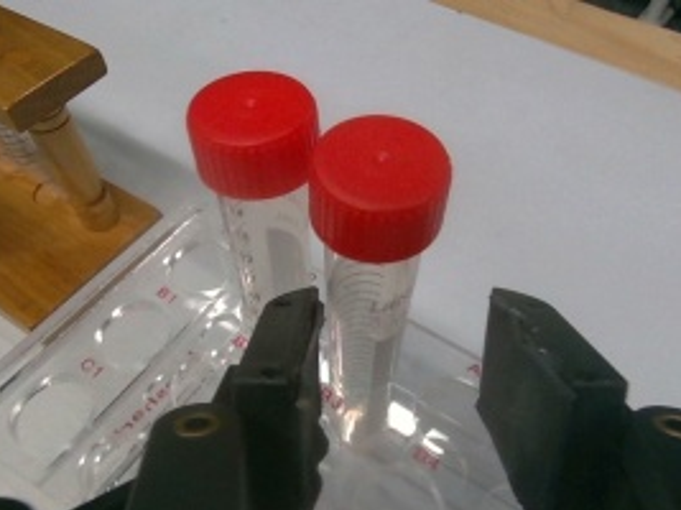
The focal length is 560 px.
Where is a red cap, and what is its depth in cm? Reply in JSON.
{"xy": [381, 161], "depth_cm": 7.9}
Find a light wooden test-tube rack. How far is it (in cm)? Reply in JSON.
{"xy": [21, 233], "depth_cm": 21.8}
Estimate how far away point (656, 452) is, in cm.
6.2
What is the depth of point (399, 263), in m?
0.083
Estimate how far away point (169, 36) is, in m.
0.325
